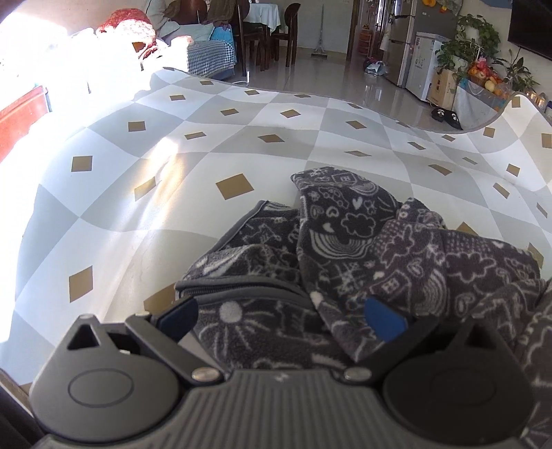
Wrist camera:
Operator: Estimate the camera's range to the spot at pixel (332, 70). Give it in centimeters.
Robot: Approx. 267.5 cm
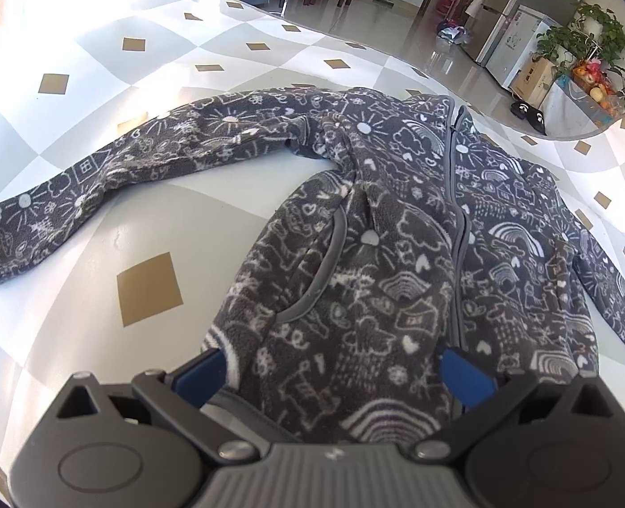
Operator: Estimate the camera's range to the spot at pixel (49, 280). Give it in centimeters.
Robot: Approx. 20.5 cm
